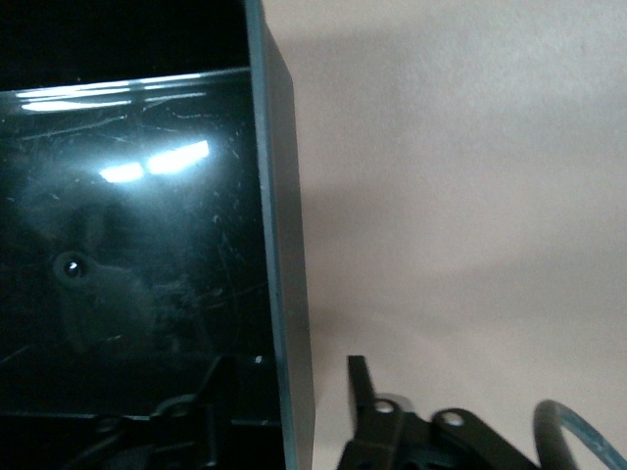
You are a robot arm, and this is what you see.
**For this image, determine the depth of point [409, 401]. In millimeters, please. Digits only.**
235

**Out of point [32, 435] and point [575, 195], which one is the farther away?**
point [32, 435]

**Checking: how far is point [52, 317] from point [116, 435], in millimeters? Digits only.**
176

